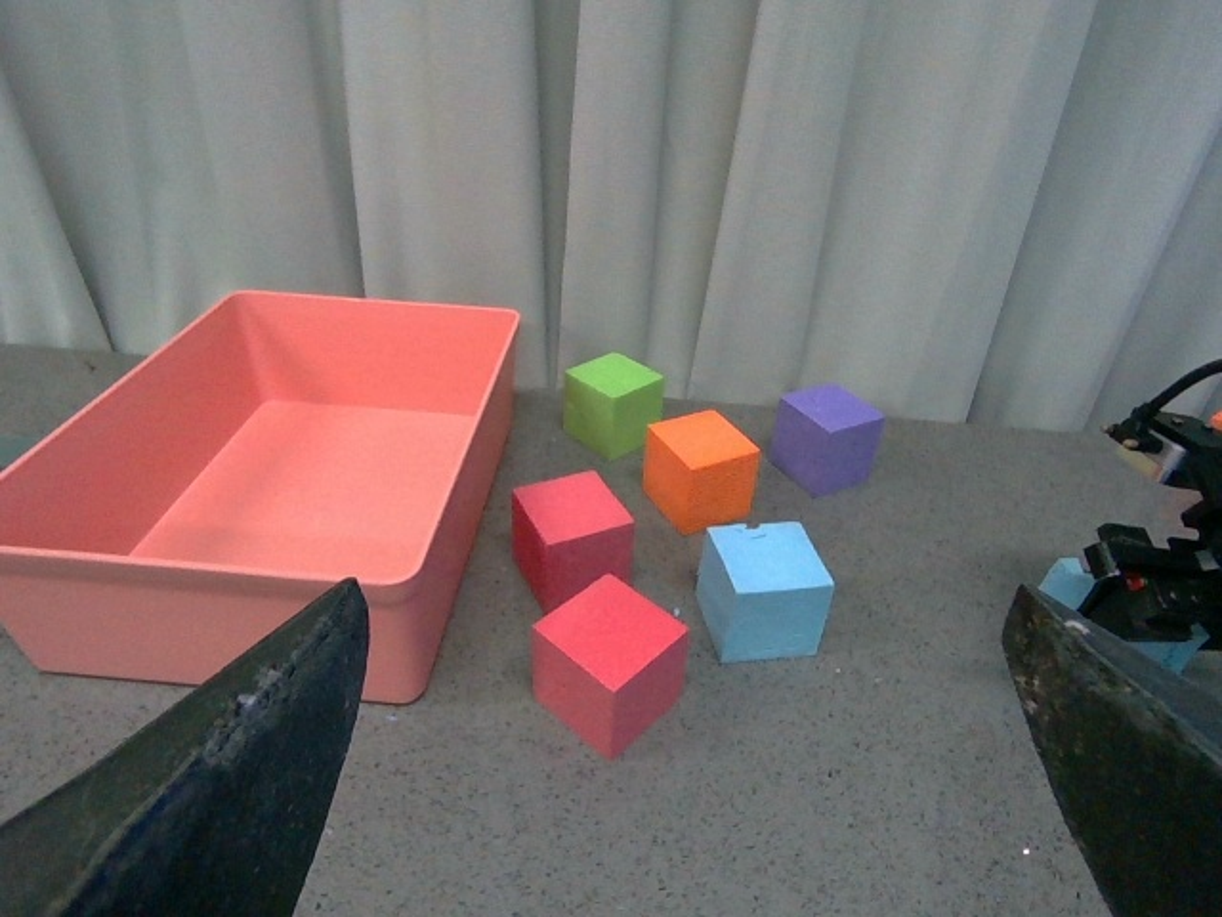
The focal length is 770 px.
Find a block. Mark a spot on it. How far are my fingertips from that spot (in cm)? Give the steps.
Where the fingertips would meet: pixel (687, 608), depth ~ 10.2 cm
Block: pixel (608, 654), depth ~ 38.5 cm
Ahead = object depth - fingertip depth = 38.5 - 10.2 = 28.3 cm
Right of the fingertips ~ -1.1 cm
Down from the fingertips ~ 7.5 cm
Straight-line distance = sqrt(ahead**2 + right**2 + down**2) = sqrt(28.3**2 + (-1.1)**2 + 7.5**2) = 29.3 cm
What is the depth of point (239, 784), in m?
0.071
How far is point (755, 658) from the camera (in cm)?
45.8
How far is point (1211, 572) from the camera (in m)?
0.382
